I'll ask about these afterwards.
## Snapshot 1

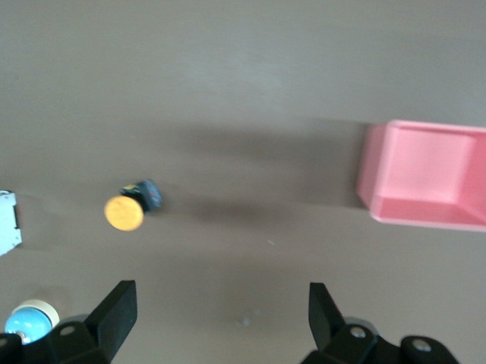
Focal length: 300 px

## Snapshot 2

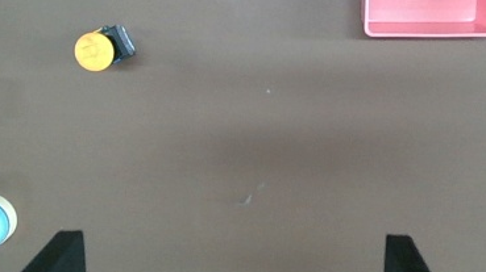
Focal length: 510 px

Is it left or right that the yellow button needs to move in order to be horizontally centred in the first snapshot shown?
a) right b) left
a)
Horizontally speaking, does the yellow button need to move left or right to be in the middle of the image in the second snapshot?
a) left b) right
b)
